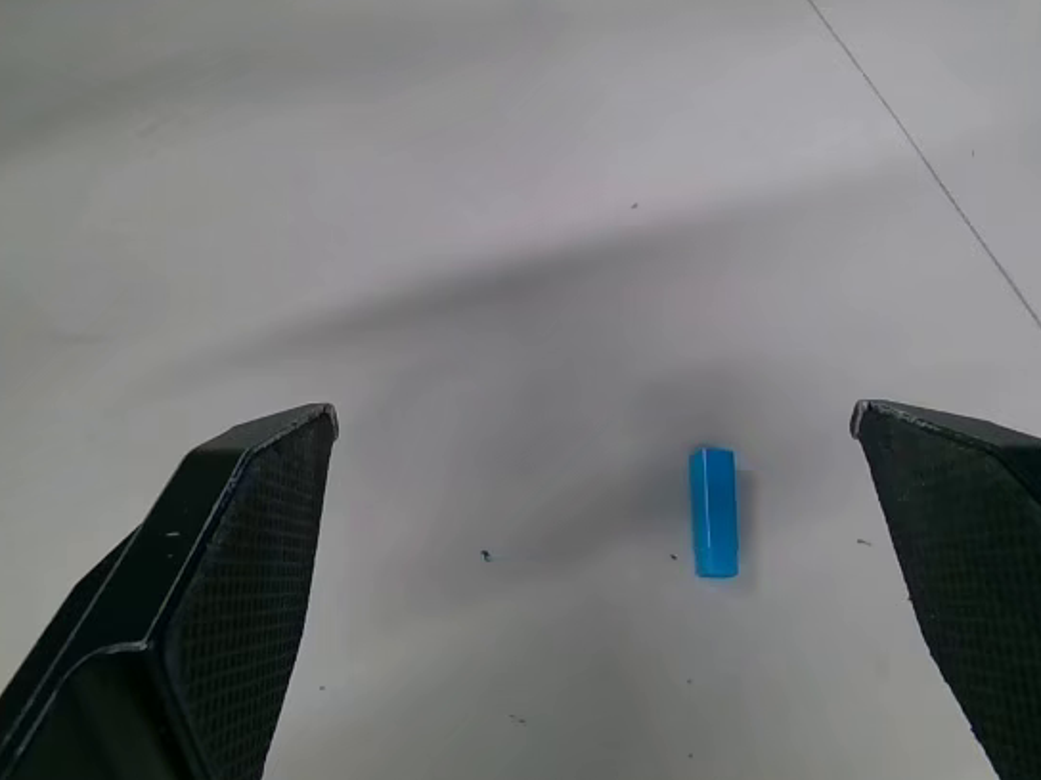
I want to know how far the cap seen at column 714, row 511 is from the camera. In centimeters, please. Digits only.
19.3
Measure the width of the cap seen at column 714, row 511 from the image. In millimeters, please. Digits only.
12
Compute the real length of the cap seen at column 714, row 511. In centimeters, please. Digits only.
3.5
